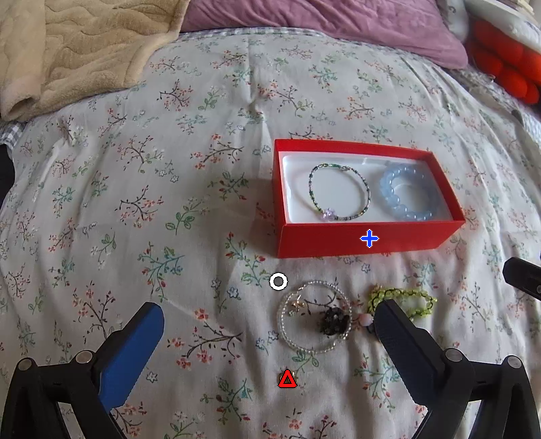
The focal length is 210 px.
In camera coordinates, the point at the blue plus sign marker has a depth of 0.195 meters.
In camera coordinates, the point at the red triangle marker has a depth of 0.168 meters.
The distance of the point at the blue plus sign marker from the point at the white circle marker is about 0.085 meters.
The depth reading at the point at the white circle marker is 0.208 meters.
